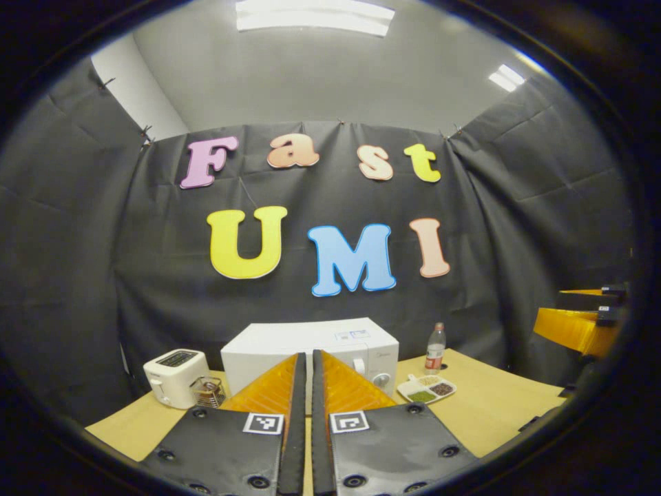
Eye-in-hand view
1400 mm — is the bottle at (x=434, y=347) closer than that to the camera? yes
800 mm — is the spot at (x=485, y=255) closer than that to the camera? no
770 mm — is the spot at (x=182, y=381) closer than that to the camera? yes
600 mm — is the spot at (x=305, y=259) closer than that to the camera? no
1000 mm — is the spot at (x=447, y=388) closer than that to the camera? yes
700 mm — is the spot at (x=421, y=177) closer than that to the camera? no
